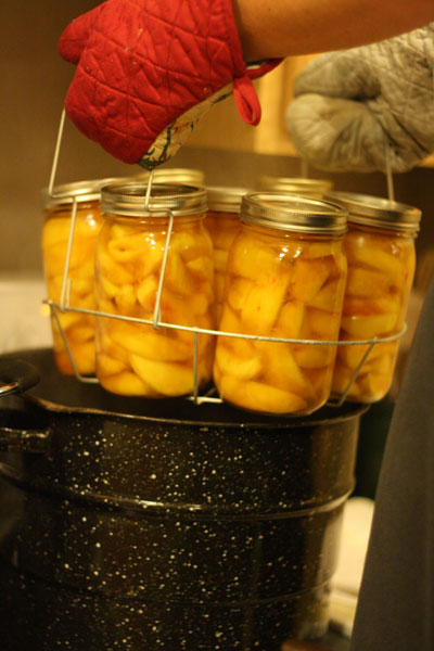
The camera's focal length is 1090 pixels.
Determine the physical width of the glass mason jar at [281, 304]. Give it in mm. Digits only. 93
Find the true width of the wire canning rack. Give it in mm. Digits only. 273
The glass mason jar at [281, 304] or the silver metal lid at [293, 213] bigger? glass mason jar
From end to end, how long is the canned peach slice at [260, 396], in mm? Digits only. 71
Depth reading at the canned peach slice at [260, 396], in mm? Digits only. 884
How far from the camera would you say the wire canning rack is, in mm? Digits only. 883
